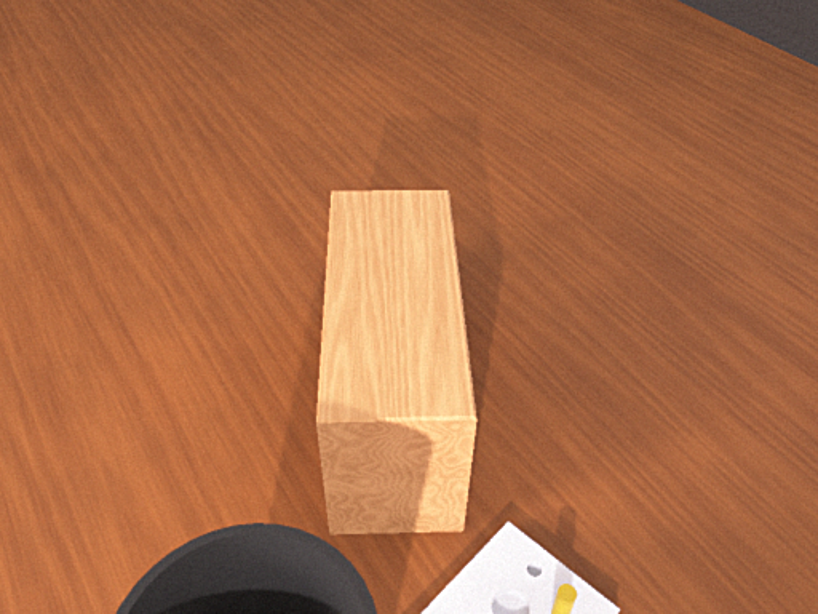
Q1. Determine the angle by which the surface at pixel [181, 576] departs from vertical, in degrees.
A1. 5 degrees

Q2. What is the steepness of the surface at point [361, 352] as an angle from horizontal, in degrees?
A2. 0 degrees

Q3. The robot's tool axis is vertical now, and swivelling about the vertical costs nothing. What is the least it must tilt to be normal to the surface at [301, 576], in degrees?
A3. 84 degrees

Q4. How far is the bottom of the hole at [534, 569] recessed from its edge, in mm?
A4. 5 millimeters

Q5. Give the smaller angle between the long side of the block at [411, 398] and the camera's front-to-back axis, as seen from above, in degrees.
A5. 3 degrees

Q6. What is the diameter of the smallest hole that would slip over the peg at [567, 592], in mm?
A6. 7 millimeters

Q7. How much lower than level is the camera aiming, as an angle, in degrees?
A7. 44 degrees

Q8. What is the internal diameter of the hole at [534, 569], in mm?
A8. 6 millimeters

